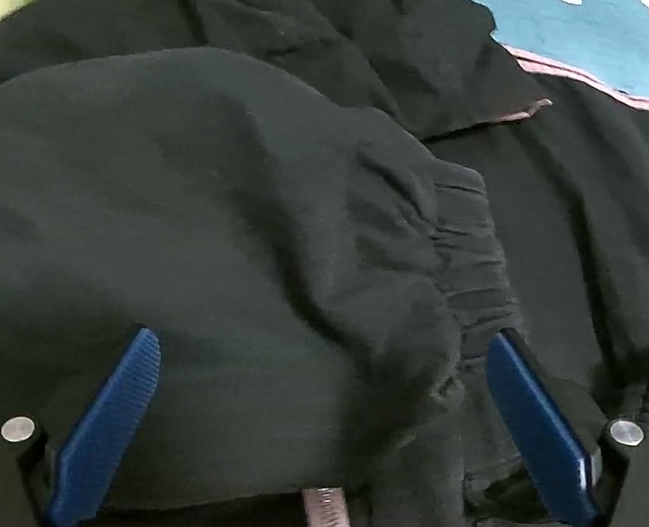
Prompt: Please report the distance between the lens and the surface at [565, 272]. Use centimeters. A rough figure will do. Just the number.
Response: 22

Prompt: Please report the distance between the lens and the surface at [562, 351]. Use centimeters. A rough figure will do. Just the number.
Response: 20

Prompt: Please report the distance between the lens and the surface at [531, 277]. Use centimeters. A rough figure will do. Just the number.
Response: 22

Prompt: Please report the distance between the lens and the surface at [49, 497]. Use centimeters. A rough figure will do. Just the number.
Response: 6

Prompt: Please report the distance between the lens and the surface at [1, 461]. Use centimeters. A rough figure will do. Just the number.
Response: 6

